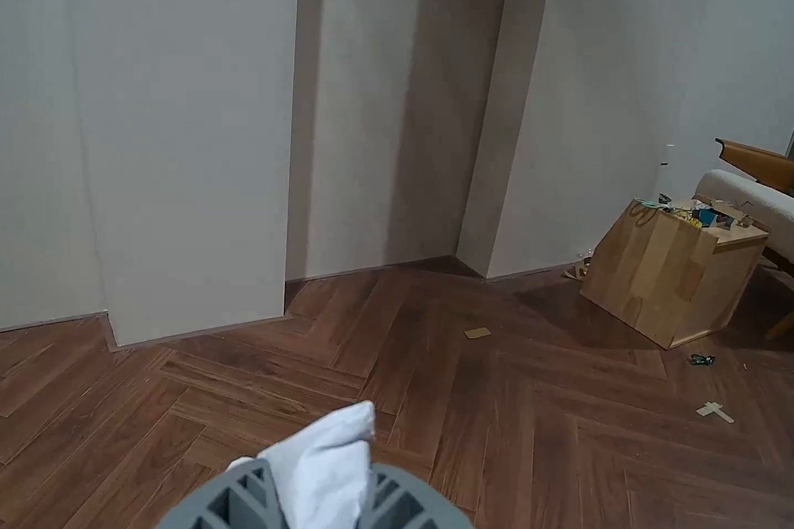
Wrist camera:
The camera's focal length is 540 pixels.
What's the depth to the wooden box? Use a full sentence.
The distance between the lens and the wooden box is 1551 mm.
